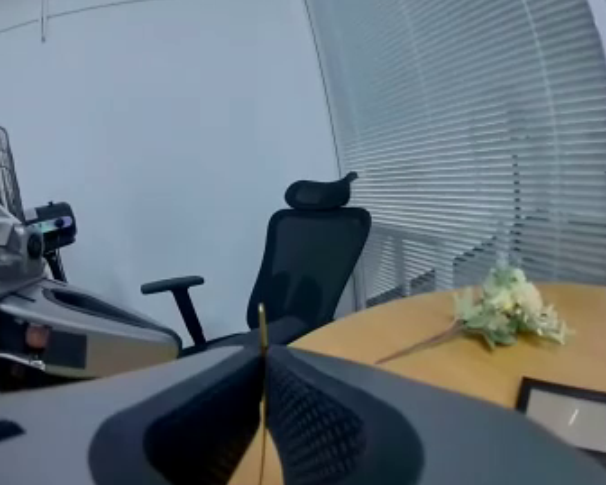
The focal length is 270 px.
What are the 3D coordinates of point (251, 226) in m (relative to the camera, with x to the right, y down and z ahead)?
(-0.257, -0.080, 1.352)

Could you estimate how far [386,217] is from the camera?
3.642 feet

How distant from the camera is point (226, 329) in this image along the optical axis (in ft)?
4.643

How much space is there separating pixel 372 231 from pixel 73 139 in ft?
4.795

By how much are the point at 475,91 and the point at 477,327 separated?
611 mm

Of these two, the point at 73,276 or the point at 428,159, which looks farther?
the point at 73,276

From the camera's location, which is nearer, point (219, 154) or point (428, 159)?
point (428, 159)

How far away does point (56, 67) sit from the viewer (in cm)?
83.0

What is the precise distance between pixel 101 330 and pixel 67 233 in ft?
3.024

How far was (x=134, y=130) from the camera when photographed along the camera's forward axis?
1.055 m

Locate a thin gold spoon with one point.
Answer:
(264, 334)

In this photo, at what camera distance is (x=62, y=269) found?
767mm

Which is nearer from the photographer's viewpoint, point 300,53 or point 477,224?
point 477,224

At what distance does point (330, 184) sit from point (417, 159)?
0.332 meters

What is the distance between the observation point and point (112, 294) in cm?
115.5

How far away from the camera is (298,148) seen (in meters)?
1.337

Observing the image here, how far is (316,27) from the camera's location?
1080 millimetres

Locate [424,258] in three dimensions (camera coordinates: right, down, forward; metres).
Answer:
(0.451, 0.064, 0.991)
